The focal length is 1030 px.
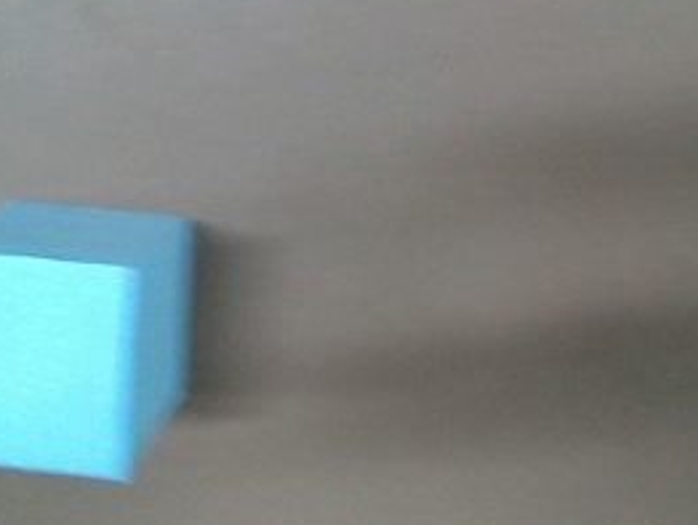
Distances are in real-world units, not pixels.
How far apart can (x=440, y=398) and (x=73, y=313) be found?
0.128 meters

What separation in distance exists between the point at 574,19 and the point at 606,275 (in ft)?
0.259

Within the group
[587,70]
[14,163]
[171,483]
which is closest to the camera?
[587,70]

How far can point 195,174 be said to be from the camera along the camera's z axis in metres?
0.319

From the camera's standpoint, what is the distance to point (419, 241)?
1.046ft

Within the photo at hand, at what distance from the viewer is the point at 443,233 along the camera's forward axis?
31.8 centimetres

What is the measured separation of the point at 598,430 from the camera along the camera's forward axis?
1.084 feet

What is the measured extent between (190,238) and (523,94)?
0.364ft

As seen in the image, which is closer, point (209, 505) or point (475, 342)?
point (475, 342)

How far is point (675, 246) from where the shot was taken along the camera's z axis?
313mm

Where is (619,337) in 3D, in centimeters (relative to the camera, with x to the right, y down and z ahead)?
(8.4, 2.3, 32.2)

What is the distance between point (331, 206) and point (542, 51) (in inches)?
3.11

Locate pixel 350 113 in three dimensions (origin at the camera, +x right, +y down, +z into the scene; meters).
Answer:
(0.001, -0.045, 0.310)

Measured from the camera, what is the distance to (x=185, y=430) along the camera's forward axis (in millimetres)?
341

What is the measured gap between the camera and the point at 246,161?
31.7 cm

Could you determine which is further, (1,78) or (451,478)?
(451,478)

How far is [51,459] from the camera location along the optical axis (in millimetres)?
261

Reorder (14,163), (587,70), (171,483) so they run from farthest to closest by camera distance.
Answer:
(171,483) → (14,163) → (587,70)

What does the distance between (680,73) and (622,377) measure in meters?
0.096

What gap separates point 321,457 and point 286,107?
0.114m

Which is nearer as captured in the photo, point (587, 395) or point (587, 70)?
point (587, 70)

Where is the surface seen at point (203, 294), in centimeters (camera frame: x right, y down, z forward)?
(-4.5, 1.0, 32.9)

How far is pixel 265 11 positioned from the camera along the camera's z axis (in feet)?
0.999
